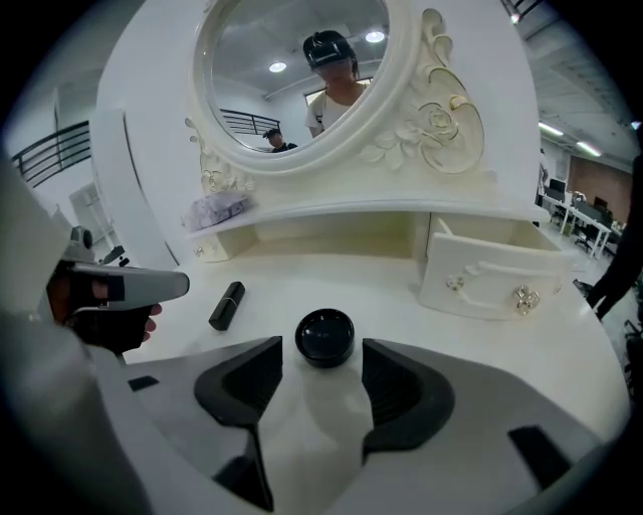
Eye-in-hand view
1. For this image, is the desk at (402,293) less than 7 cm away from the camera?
no
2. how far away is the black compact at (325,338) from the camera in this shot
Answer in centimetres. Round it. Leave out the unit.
12
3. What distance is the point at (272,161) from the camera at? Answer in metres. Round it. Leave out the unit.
0.26
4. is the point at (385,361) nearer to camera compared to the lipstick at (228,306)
yes
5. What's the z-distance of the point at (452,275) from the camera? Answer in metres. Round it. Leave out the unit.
0.10
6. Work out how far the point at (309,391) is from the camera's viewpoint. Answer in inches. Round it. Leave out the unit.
4
